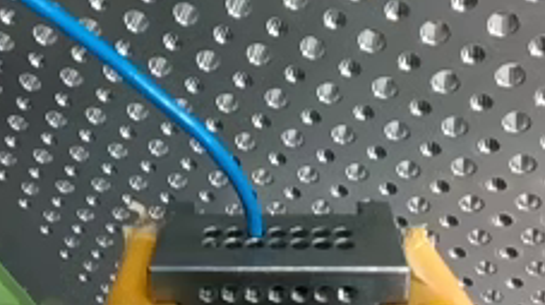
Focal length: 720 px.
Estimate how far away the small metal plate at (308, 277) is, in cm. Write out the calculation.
Physical size ~ 3.9 cm
Opposite edges: (152, 266), (406, 266)
Apparent size = 406 - 152 = 254 px
Distance from the camera = focal length * physical size / apparent size = 720 * 3.9 / 254 = 11.1 cm
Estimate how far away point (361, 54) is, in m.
0.24
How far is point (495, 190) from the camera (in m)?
0.27
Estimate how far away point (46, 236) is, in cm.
37.2
